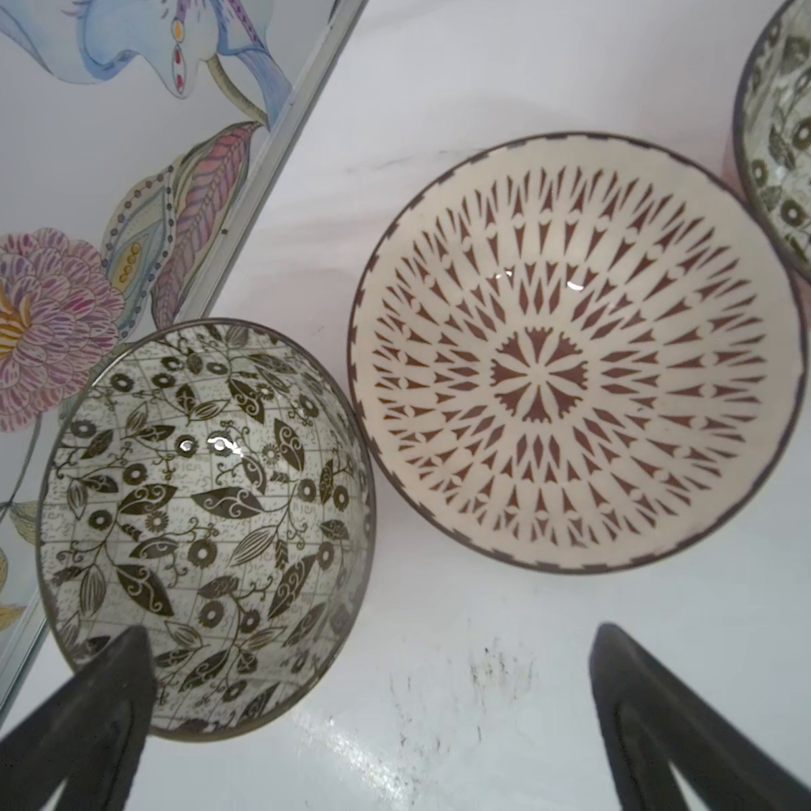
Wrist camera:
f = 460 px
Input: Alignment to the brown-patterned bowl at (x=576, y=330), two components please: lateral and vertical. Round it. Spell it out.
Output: right seven centimetres, up three centimetres
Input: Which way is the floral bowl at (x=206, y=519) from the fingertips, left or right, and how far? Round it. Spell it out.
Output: left seven centimetres
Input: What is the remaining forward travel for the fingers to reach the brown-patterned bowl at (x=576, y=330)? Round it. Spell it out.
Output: nine centimetres
